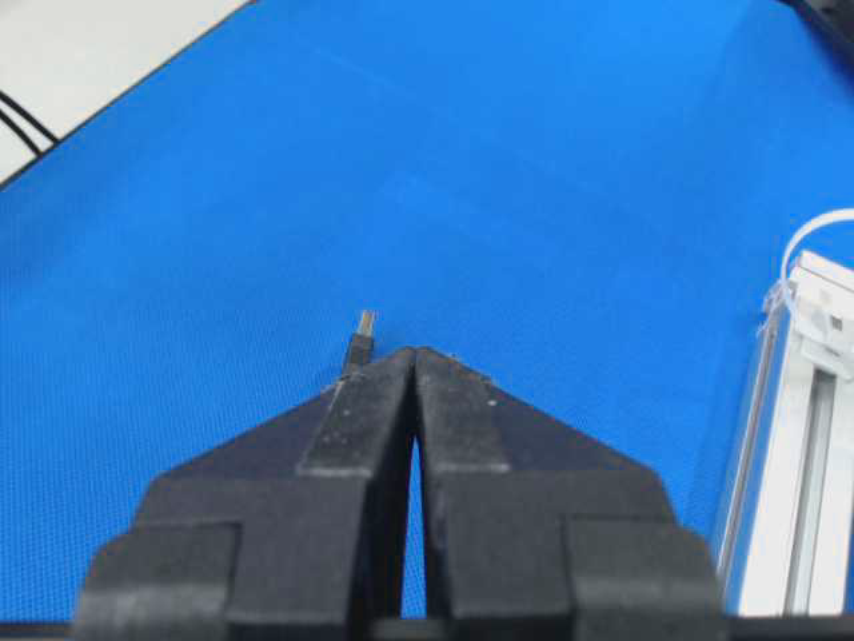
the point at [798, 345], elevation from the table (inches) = 1.1
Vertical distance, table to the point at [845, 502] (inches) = 1.1
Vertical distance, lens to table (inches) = 8.8
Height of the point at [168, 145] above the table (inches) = 0.0
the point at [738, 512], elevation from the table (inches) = 0.6
